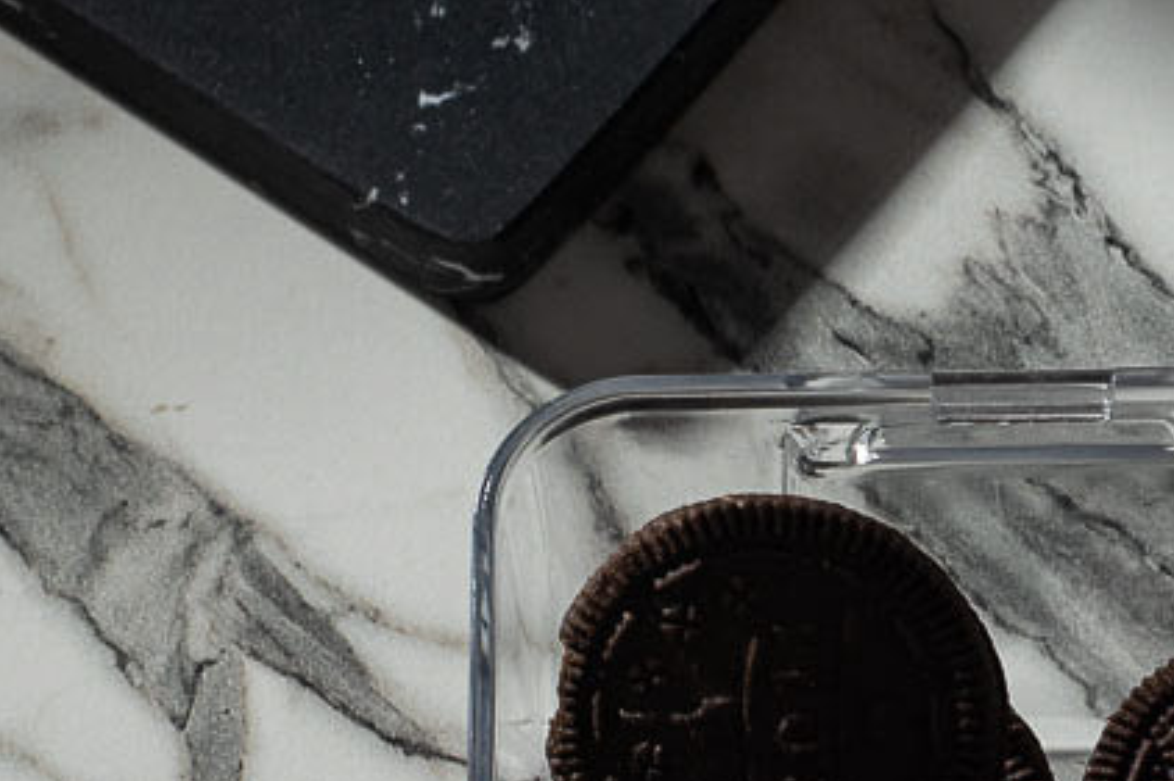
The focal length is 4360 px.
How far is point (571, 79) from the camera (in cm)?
52.0
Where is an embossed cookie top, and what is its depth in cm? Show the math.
Pixel: (774, 712)
Endpoints: (563, 662), (997, 768)
Size in pixels = sqrt((997 - 563)**2 + (768 - 662)**2) = 447 px
True size ~ 4.5 cm
Distance = focal length * true size / size in pixels = 4360 * 4.5 / 447 = 43.9 cm
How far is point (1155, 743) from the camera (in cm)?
45.2
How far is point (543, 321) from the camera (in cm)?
52.0
